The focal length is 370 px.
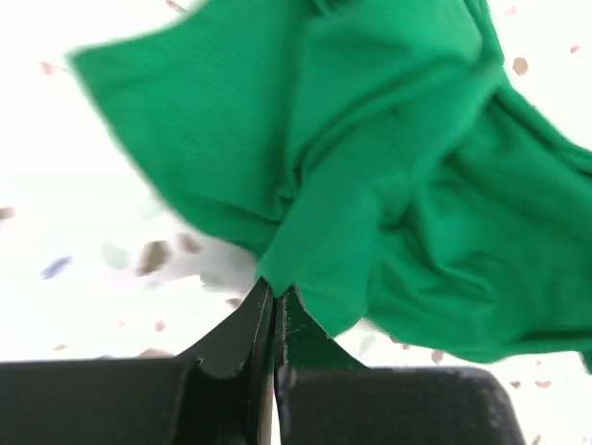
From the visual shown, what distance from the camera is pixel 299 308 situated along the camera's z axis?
10.7cm

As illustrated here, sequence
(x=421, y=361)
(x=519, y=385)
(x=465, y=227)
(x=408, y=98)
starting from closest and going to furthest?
1. (x=408, y=98)
2. (x=465, y=227)
3. (x=421, y=361)
4. (x=519, y=385)

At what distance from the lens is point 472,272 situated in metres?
0.25

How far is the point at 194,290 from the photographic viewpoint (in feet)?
0.69

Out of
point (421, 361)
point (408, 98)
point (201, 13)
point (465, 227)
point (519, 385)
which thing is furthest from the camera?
point (519, 385)

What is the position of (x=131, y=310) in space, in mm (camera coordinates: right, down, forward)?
(-88, 47, 199)

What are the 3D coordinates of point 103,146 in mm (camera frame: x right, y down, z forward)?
(-94, -37, 181)

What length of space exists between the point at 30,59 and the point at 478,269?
276mm

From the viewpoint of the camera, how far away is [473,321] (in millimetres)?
242

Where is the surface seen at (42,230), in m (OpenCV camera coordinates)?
(-0.121, 0.004, 0.178)

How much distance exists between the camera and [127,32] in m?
0.18

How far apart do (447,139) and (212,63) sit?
13.9 cm

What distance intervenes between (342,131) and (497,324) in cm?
17.0

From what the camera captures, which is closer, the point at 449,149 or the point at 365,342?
the point at 449,149

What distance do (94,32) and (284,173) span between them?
0.370ft

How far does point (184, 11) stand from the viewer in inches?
7.28

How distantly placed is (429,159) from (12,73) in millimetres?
212

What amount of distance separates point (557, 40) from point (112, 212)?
335 millimetres

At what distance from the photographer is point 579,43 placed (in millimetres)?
290

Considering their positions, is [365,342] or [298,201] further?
[365,342]

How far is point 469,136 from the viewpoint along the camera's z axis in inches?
9.28

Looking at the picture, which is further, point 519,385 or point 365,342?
point 519,385

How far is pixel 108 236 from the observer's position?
0.19 m
